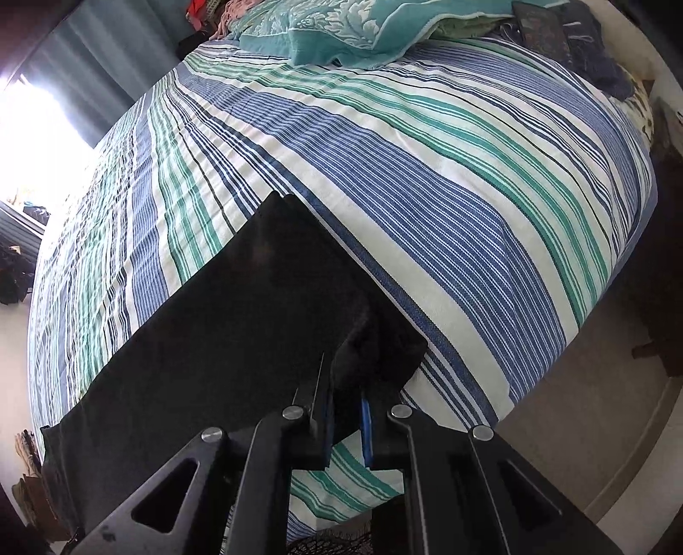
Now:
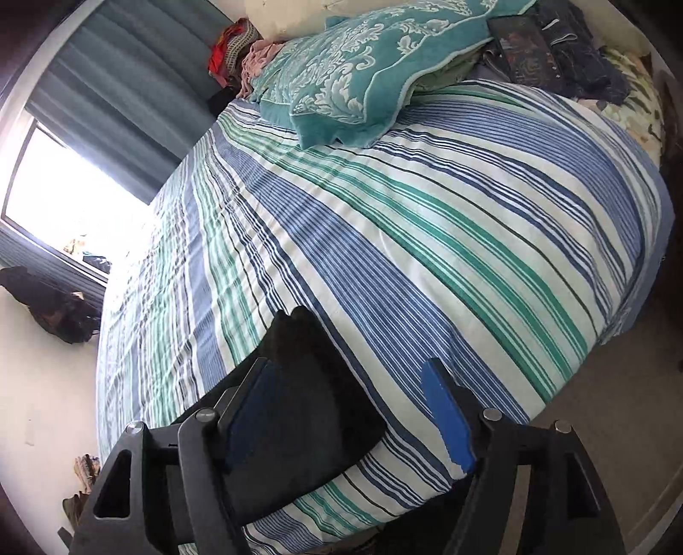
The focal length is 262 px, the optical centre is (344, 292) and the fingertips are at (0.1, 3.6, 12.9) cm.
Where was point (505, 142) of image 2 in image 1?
[526, 88]
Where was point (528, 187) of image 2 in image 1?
[554, 124]
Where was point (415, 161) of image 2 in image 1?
[433, 81]
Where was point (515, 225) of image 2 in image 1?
[547, 149]
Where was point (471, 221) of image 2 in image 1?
[505, 135]
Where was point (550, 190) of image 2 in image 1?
[572, 133]
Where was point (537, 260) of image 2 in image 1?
[570, 181]
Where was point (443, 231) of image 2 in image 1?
[476, 135]
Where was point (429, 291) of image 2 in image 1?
[470, 185]
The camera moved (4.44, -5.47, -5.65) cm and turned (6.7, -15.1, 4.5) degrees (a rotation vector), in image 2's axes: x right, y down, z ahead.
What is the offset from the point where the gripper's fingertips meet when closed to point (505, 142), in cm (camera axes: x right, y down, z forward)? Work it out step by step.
Same point in image 1: (526, 88)
Lens distortion: too large to triangulate
Estimated depth ≈ 16.8 cm
Right of the camera ≈ 14.0 cm
Down from the camera ≈ -13.1 cm
From the fingertips = (right, down, depth) - fingertips = (14.0, -13.1, 16.8) - (0.1, 3.6, 12.9) = (13.9, -16.7, 3.9) cm
Between the fingers? no
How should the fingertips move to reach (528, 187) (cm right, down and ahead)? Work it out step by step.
Same point in image 1: (554, 124)
Lens distortion: too large to triangulate
Estimated depth ≈ 14.7 cm
Right of the camera ≈ 13.6 cm
Down from the camera ≈ -7.8 cm
From the fingertips = (right, down, depth) - fingertips = (13.6, -7.8, 14.7) - (0.1, 3.6, 12.9) = (13.5, -11.4, 1.8) cm
Between the fingers? no
